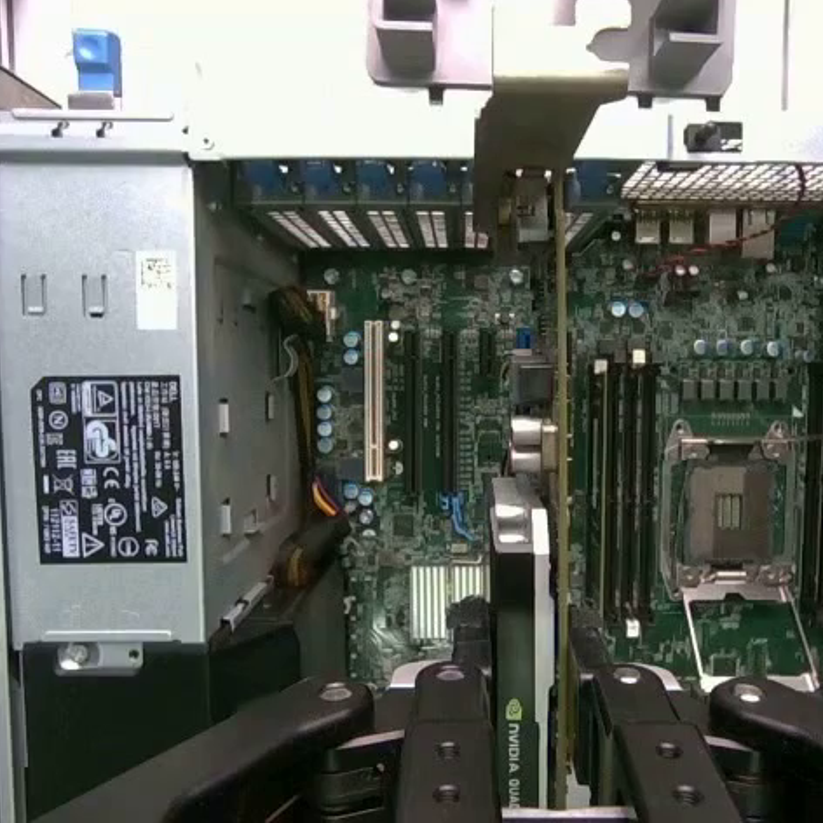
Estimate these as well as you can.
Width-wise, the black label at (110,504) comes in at 5 centimetres.
